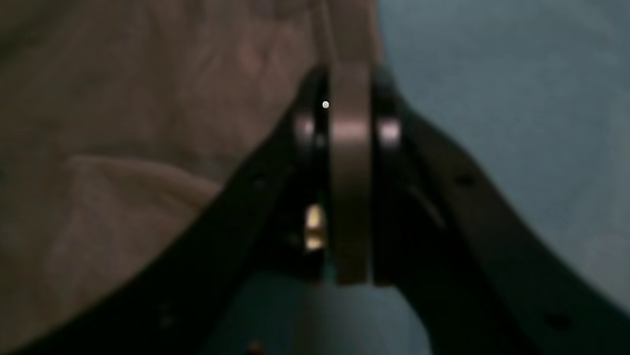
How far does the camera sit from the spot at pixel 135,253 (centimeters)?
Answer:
That's 21.8 cm.
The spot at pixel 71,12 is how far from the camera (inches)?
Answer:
Roughly 9.1 in from the viewpoint.
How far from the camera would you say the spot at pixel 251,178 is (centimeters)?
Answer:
Maybe 8.3 cm.
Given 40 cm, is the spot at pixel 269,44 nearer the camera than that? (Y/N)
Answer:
Y
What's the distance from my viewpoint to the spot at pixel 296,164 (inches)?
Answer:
Around 3.4 in.
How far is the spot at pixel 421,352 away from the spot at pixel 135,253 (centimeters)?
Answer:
Around 12.0 cm.
